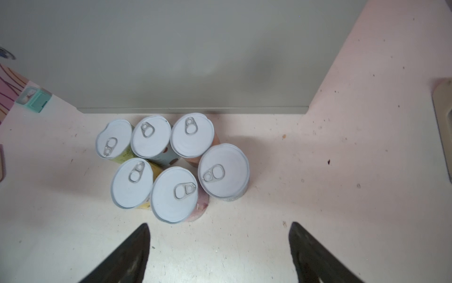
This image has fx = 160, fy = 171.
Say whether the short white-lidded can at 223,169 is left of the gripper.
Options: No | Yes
No
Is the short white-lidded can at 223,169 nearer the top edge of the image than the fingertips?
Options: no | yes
yes
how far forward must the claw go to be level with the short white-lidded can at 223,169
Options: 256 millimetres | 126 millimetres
126 millimetres
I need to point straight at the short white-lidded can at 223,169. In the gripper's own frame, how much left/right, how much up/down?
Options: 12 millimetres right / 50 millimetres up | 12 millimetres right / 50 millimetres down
12 millimetres right / 50 millimetres down
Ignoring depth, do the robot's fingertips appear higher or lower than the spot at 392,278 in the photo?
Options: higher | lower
higher
